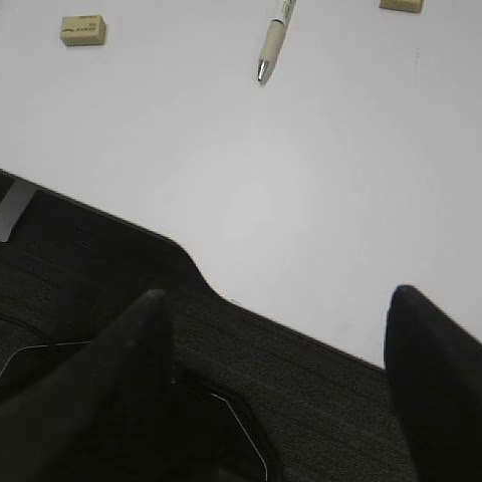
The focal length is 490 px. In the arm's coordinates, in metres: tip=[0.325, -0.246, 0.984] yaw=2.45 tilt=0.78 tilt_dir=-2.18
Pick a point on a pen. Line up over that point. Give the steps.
Pen: pixel (277, 29)
Going straight down, the gripper lands at: (314, 394)
Offset right in the picture ~ -0.013 m
Offset up in the picture ~ 0.260 m
Picture right, in the arm's axes = (cos(yaw), sin(yaw)) = (cos(2.45), sin(2.45)) = (-0.770, 0.638)
Picture up, in the arm's axes = (-sin(yaw), cos(yaw)) = (-0.638, -0.770)
Move = offset right * picture right + offset up * picture up = -0.013 * (-0.770, 0.638) + 0.260 * (-0.638, -0.770) = (-0.156, -0.208) m
New position = tip + move = (0.325, -0.246) + (-0.156, -0.208) = (0.169, -0.454) m
Length of the move = sqrt((-0.156)**2 + (-0.208)**2) = 0.260 m
Already lined up (within 0.02 m)? 0.260 >= 0.02, so no
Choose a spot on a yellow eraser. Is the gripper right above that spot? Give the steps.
Yellow eraser: pixel (80, 30)
Going straight down, the gripper lands at: (314, 394)
Offset right in the picture ~ -0.171 m
Offset up in the picture ~ 0.267 m
Picture right, in the arm's axes = (cos(yaw), sin(yaw)) = (cos(2.45), sin(2.45)) = (-0.770, 0.638)
Picture up, in the arm's axes = (-sin(yaw), cos(yaw)) = (-0.638, -0.770)
Move = offset right * picture right + offset up * picture up = -0.171 * (-0.770, 0.638) + 0.267 * (-0.638, -0.770) = (-0.039, -0.315) m
New position = tip + move = (0.325, -0.246) + (-0.039, -0.315) = (0.286, -0.561) m
Length of the move = sqrt((-0.039)**2 + (-0.315)**2) = 0.317 m
Lined up (within 0.02 m)? 0.317 >= 0.02, so no
